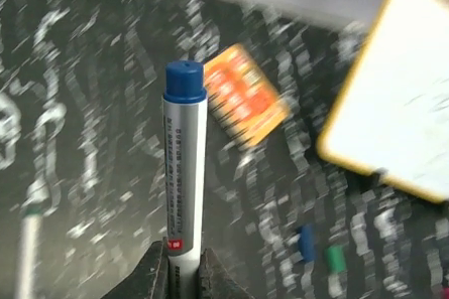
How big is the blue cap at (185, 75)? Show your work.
Physical span ≈ 1.1 cm
Endpoints: (185, 60), (185, 103)
Span in pixels = 103 - 60 = 43 px
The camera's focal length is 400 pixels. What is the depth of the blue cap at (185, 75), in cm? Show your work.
Depth = focal length * physical span / span in pixels = 400 * 1.1 / 43 = 10.2 cm
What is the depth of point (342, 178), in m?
0.512
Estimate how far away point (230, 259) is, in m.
0.415
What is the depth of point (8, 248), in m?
0.324
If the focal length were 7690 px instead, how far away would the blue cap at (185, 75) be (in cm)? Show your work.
Depth = focal length * physical span / span in pixels = 7690 * 1.1 / 43 = 196.7 cm
